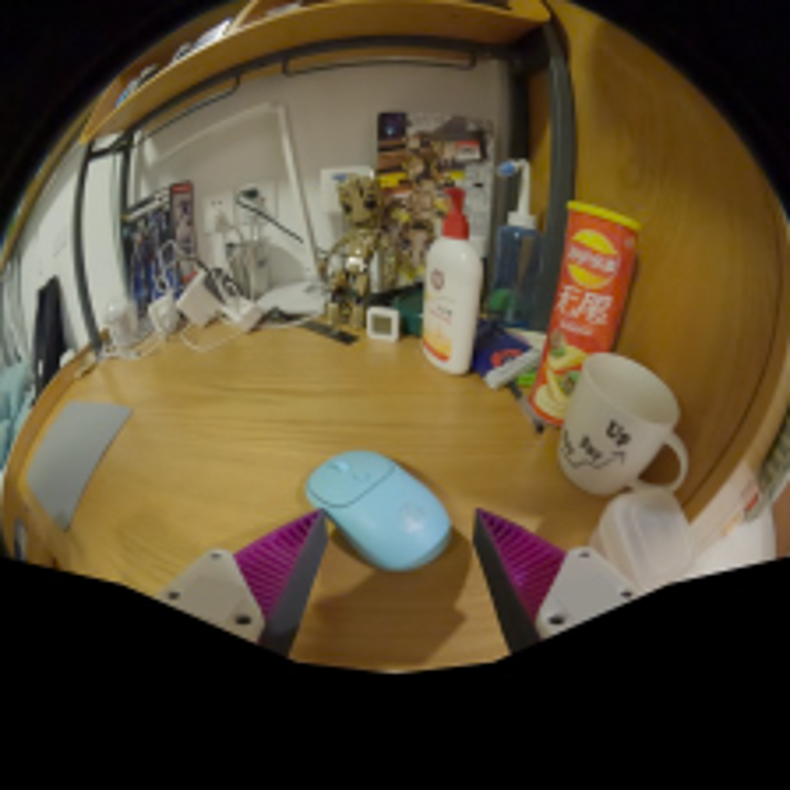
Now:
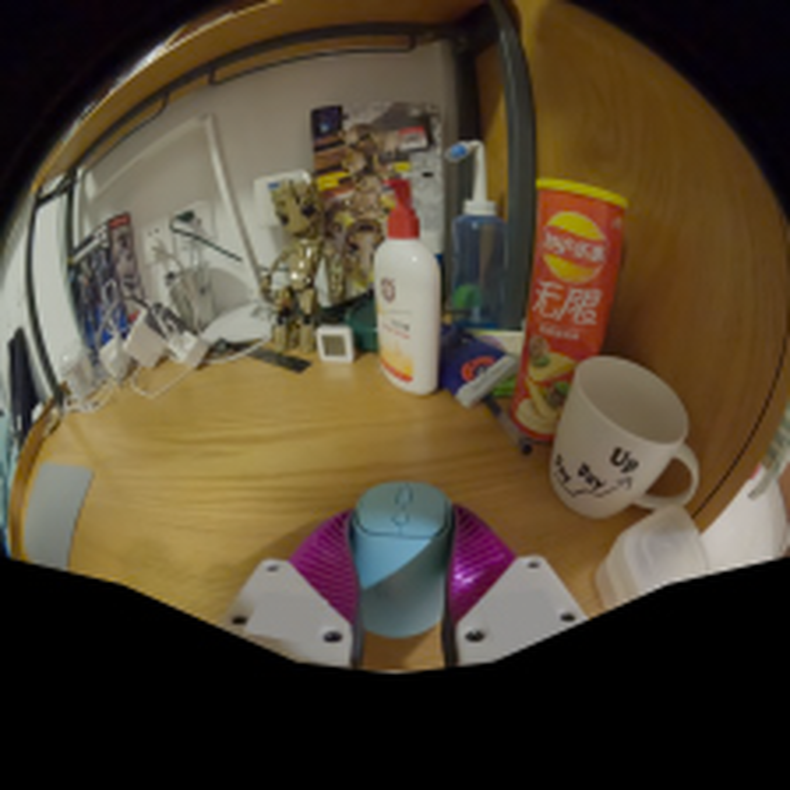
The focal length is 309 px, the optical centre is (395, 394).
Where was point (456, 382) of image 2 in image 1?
[486, 367]
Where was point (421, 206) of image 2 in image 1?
[471, 213]
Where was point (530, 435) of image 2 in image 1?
[544, 418]
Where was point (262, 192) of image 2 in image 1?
[327, 181]
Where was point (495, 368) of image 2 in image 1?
[521, 359]
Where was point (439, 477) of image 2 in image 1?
[462, 440]
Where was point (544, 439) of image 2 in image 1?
[556, 422]
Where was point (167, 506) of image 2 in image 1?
[211, 440]
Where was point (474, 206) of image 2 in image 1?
[517, 218]
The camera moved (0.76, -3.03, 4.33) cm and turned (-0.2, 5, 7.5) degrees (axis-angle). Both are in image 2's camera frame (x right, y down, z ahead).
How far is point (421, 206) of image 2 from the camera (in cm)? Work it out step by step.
In image 1: (471, 213)
Lens distortion: too large to triangulate
Depth ≈ 40.2 cm
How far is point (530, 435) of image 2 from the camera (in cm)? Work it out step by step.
In image 1: (544, 418)
Lens distortion: too large to triangulate
Depth ≈ 24.8 cm
